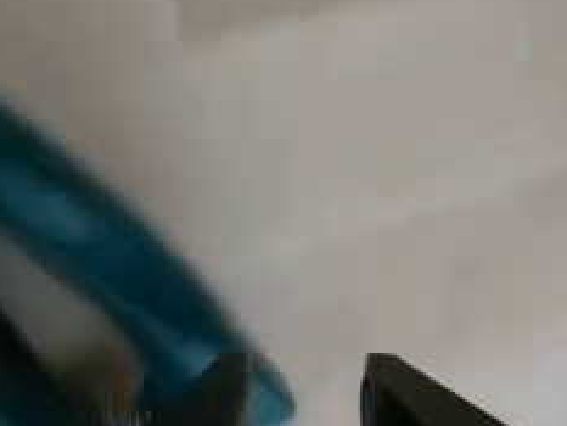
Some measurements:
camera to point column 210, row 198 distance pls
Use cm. About 14.4 cm.
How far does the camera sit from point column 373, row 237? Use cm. About 17.4 cm.
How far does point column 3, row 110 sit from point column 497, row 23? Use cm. About 10.4 cm.
